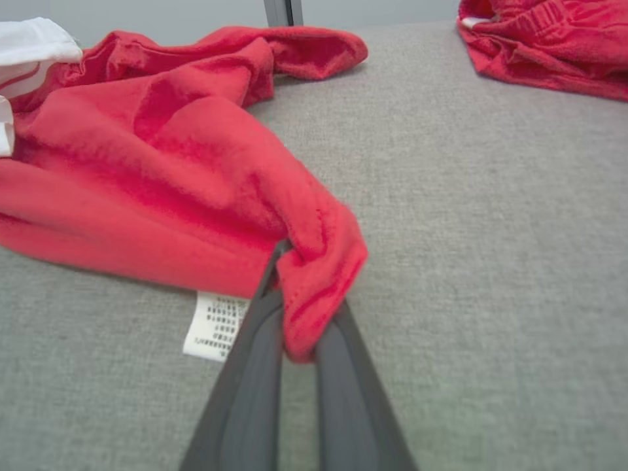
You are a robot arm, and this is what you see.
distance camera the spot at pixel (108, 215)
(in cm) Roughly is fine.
13 centimetres
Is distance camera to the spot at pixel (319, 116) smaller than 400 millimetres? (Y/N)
Y
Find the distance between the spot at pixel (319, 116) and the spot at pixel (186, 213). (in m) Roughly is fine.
0.10 metres
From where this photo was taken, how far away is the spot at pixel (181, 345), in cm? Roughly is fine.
11 centimetres
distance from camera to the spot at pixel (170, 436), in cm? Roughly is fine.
10 centimetres
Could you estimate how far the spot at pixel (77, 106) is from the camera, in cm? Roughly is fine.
17 centimetres
